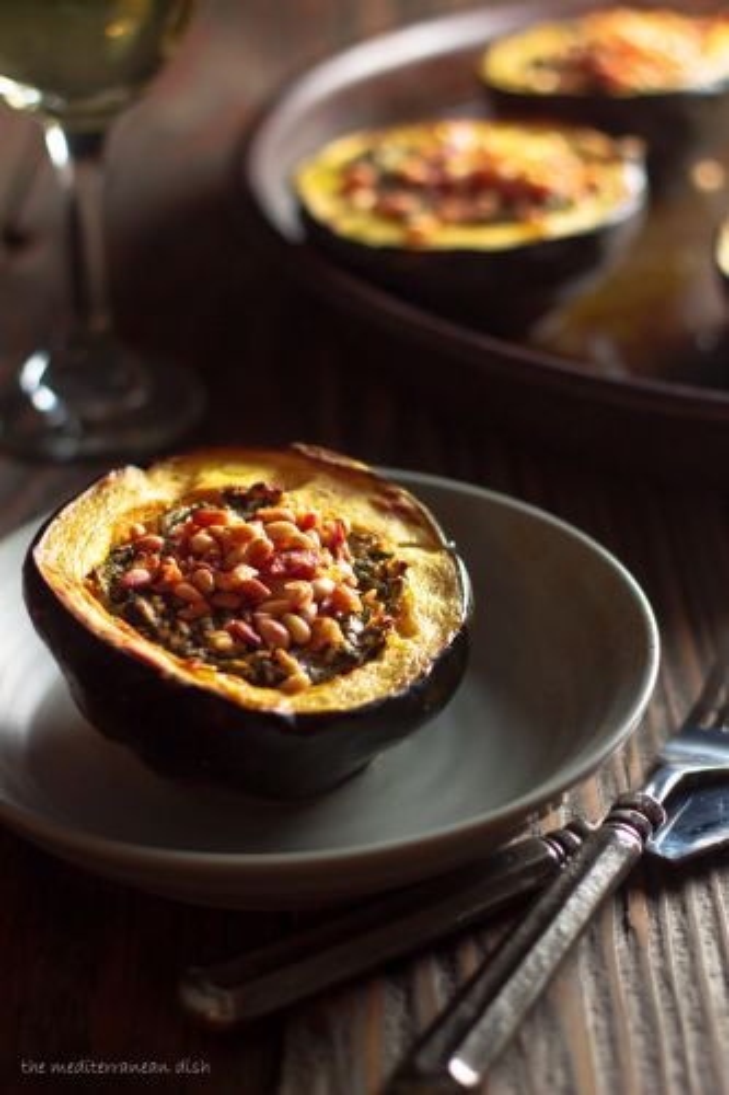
**Question:** Tell which is farther away: the acorn squash half seen at x=252, y=614 or the wine glass stem seen at x=84, y=224. Tell me briefly.
**Answer:** The wine glass stem.

**Question:** Compare the depth of the spot at x=355, y=90 and the spot at x=441, y=417; which is closer to the camera? Tell me briefly.
**Answer:** Going with the spot at x=441, y=417.

**Question:** Looking at this photo, is the spot at x=572, y=393 or the spot at x=342, y=787 farther from where the picture was taken? Tell me briefly.
**Answer:** My answer is the spot at x=572, y=393.

**Question:** In the actual world, the wine glass stem seen at x=84, y=224 is how far from the acorn squash half seen at x=252, y=614? No need to be exact. Tell me briefly.
**Answer:** I'd say 32 centimeters.

**Question:** Find the real distance, not the image one, between the spot at x=441, y=417 and the spot at x=355, y=90. No need to be exact. Tell me briefly.
**Answer:** Close to 31 centimeters.

